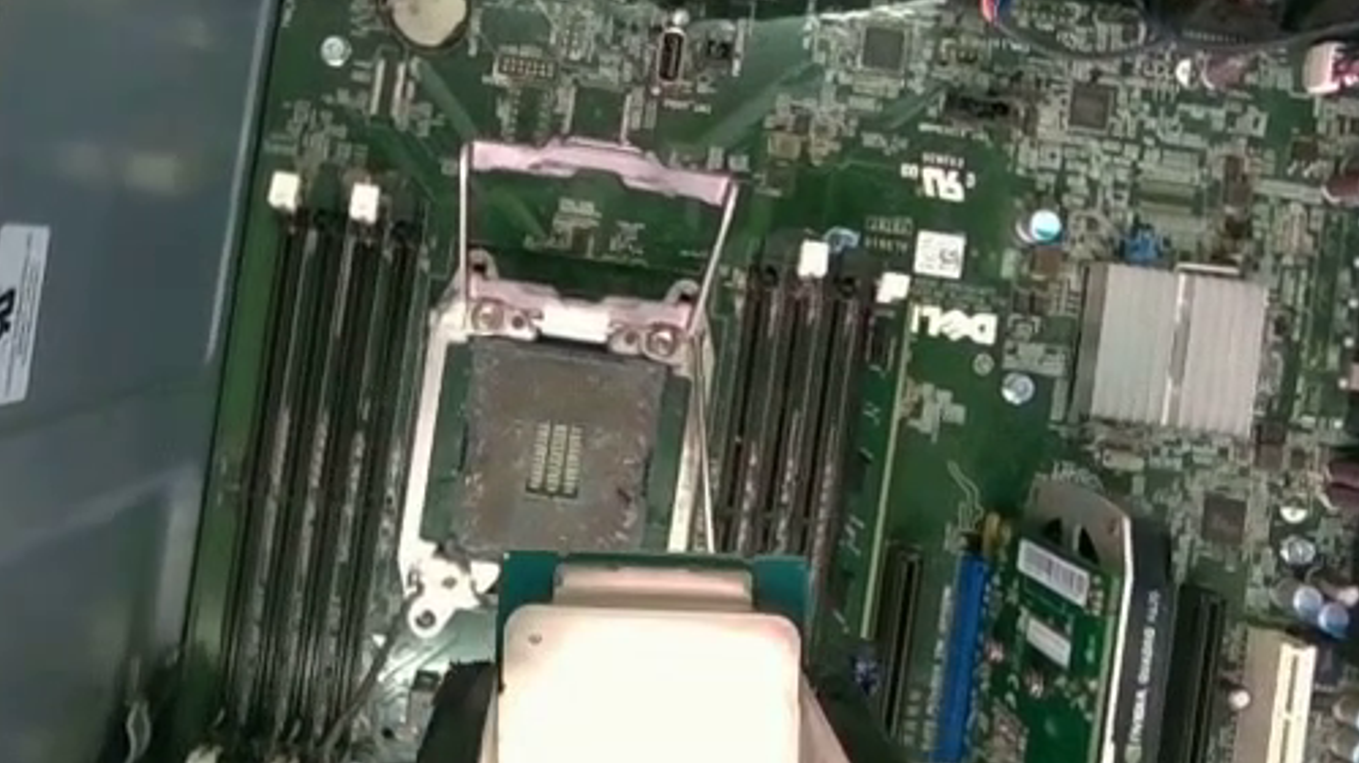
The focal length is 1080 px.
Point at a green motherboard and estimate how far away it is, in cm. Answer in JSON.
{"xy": [913, 189], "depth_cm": 29.3}
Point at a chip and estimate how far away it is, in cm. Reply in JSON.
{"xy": [1090, 102], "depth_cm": 29.3}
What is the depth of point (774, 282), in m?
0.282
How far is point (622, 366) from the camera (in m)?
0.287
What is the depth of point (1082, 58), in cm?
29.2
